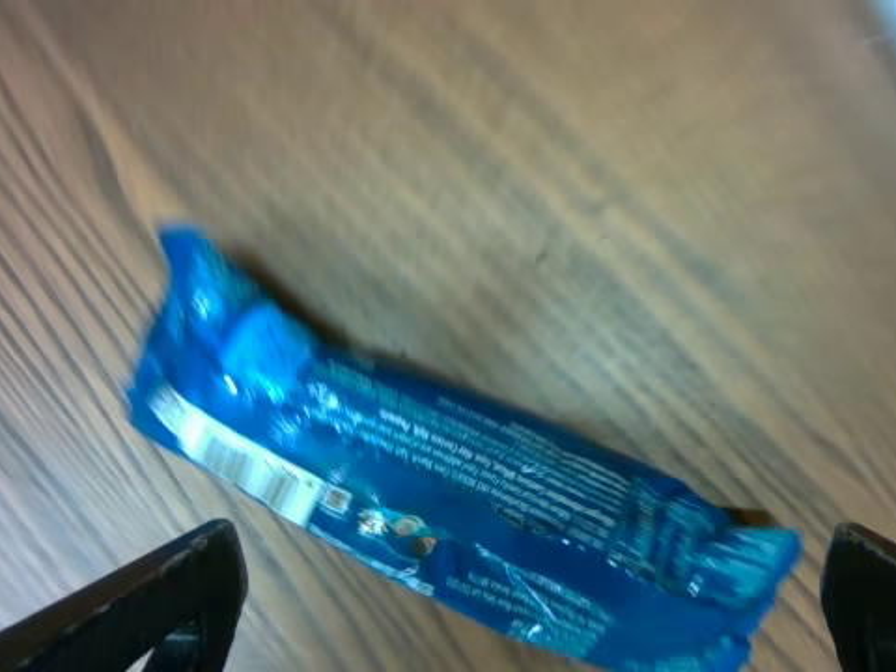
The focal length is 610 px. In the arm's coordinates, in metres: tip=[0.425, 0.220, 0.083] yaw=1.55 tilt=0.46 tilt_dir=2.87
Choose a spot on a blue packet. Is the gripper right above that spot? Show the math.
Blue packet: pixel (521, 523)
Spot straight below the gripper: (501, 470)
Gap right in the picture ≈ 0.004 m
Gap up in the picture ≈ -0.014 m
Picture right, in the arm's axes = (cos(yaw), sin(yaw)) = (cos(1.55), sin(1.55)) = (0.021, 1.000)
Picture up, in the arm's axes = (-sin(yaw), cos(yaw)) = (-1.000, 0.021)
Move = gap right * picture right + gap up * picture up = 0.004 * (0.021, 1.000) + (-0.014) * (-1.000, 0.021) = (0.014, 0.004) m
Target = tip + move = (0.425, 0.220) + (0.014, 0.004) = (0.439, 0.224) m
Length of the move = sqrt(0.014^2 + 0.004^2) = 0.015 m
Lined up (within 0.02 m)? 0.015 < 0.02, so yes
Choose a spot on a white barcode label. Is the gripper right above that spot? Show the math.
White barcode label: pixel (288, 488)
Spot straight below the gripper: (501, 470)
Gap right in the picture ≈ -0.054 m
Gap up in the picture ≈ -0.004 m
Picture right, in the arm's axes = (cos(yaw), sin(yaw)) = (cos(1.55), sin(1.55)) = (0.021, 1.000)
Picture up, in the arm's axes = (-sin(yaw), cos(yaw)) = (-1.000, 0.021)
Move = gap right * picture right + gap up * picture up = -0.054 * (0.021, 1.000) + (-0.004) * (-1.000, 0.021) = (0.003, -0.054) m
Target = tip + move = (0.425, 0.220) + (0.003, -0.054) = (0.428, 0.166) m
Length of the move = sqrt(0.003^2 + (-0.054)^2) = 0.054 m
Lined up (within 0.02 m)? 0.054 >= 0.02, so no
